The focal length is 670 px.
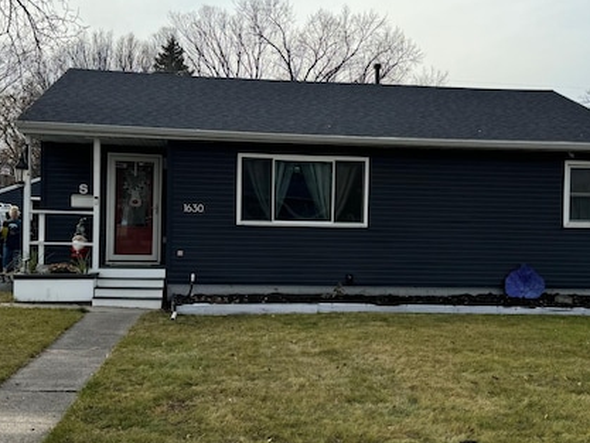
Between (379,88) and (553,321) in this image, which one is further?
(379,88)

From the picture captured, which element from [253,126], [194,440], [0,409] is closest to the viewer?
[194,440]

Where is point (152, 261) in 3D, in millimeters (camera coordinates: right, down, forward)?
(-2638, 736, 12392)

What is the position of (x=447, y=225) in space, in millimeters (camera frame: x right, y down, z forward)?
(2704, 76, 11706)

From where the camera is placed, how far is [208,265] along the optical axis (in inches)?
446

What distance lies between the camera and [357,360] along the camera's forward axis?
689 cm

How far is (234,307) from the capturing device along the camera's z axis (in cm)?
1030

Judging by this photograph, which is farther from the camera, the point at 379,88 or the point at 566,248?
the point at 379,88

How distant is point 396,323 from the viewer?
939 cm

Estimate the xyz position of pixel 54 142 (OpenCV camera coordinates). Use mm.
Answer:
(-4231, -1391, 11917)

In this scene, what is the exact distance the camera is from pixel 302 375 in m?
6.14

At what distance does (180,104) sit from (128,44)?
117 feet

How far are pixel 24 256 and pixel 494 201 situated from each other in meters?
8.12

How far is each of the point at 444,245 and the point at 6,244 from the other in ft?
30.0

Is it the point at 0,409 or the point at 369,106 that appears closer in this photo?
the point at 0,409

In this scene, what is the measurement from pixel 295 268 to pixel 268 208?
1.12 metres

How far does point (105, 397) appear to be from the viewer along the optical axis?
534 cm

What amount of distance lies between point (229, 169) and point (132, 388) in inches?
243

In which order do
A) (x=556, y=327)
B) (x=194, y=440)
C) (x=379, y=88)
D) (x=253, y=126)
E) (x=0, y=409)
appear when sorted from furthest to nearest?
(x=379, y=88) > (x=253, y=126) > (x=556, y=327) > (x=0, y=409) > (x=194, y=440)

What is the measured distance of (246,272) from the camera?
37.3 ft

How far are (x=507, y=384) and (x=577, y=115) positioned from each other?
28.7ft

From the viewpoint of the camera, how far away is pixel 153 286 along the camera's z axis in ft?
36.0

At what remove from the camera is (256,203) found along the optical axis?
37.5 ft
